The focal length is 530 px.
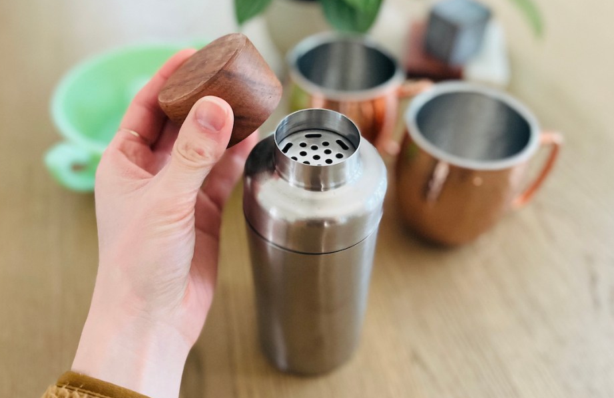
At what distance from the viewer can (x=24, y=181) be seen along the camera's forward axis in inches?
27.1

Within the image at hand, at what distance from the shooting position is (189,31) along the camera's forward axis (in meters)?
0.93

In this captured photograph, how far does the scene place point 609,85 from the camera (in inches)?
33.5

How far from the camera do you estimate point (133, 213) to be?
1.40 ft

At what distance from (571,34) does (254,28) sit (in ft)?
1.83

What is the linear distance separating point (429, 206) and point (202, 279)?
26 cm

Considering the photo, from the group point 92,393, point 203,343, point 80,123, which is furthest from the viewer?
point 80,123

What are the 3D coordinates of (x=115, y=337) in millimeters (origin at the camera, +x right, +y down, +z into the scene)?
(-156, 113, 430)

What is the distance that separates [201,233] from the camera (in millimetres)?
528

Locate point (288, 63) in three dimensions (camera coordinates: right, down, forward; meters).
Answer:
(-0.03, -0.19, 0.75)

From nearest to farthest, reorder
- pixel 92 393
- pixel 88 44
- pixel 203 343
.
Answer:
pixel 92 393 < pixel 203 343 < pixel 88 44

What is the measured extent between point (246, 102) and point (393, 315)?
31 cm

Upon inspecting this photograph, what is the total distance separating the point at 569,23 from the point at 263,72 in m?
0.81

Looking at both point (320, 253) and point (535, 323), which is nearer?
point (320, 253)

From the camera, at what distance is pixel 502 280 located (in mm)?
619

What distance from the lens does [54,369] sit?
519 mm

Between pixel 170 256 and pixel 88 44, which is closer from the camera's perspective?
pixel 170 256

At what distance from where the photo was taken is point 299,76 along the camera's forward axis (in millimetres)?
653

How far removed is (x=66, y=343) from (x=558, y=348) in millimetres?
507

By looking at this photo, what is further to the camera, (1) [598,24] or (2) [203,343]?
(1) [598,24]

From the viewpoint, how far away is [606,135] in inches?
30.4

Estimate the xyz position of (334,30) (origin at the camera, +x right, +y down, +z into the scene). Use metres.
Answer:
(0.04, -0.23, 0.74)

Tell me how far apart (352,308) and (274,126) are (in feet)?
1.14
